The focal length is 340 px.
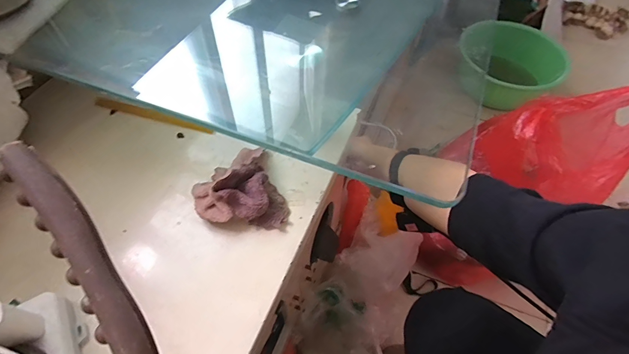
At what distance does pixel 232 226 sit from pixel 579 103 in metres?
0.716

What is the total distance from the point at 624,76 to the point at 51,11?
1778mm

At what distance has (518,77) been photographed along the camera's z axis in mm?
1227

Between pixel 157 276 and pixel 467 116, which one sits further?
pixel 467 116

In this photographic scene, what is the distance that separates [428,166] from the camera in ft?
1.537

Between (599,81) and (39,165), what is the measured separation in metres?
1.729

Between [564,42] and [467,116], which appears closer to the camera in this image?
[467,116]

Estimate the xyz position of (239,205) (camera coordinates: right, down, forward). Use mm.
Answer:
(-86, 32, 384)

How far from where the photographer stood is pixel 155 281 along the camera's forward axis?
354 mm

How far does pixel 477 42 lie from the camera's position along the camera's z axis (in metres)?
1.210

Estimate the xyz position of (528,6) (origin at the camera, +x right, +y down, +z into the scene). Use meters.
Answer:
(0.799, -0.638, 1.259)

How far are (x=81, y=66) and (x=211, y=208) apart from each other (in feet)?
0.638

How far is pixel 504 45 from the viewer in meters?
1.188

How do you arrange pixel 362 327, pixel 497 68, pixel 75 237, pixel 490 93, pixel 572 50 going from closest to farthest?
pixel 75 237, pixel 362 327, pixel 490 93, pixel 497 68, pixel 572 50

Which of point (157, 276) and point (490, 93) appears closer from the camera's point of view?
point (157, 276)

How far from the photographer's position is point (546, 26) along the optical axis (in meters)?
1.327

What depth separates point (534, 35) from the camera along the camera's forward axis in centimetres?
116.4

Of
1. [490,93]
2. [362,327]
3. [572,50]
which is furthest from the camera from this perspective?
[572,50]

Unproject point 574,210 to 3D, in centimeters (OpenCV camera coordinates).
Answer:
(21.0, 2.7, 27.2)

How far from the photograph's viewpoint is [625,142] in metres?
0.687

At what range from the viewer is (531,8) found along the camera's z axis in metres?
1.254

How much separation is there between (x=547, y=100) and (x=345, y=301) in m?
0.580

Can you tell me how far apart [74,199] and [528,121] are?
0.658 m
